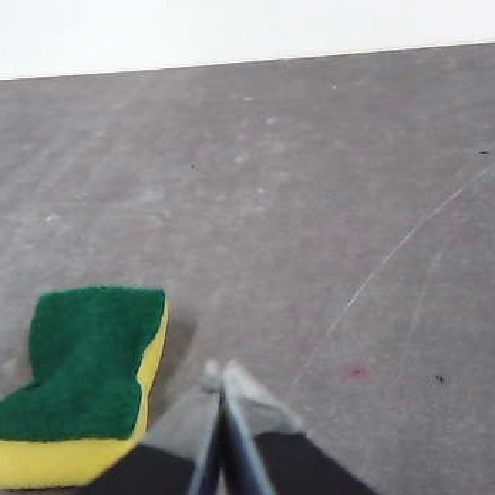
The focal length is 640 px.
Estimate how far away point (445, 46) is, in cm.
71.4
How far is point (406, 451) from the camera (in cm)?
26.5
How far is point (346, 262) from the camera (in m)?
0.38
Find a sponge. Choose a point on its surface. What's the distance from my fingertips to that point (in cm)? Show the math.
Where the fingertips would meet: pixel (222, 383), depth ≈ 13.4 cm
Sponge: pixel (67, 424), depth ≈ 25.3 cm
Forward = object depth − fingertip depth = 25.3 − 13.4 = 11.9 cm
Right of the fingertips ≈ -6.1 cm
Down from the fingertips ≈ 3.9 cm
Distance = √(forward² + right² + down²) = √(11.9² + (-6.1)² + 3.9²) = 13.9 cm
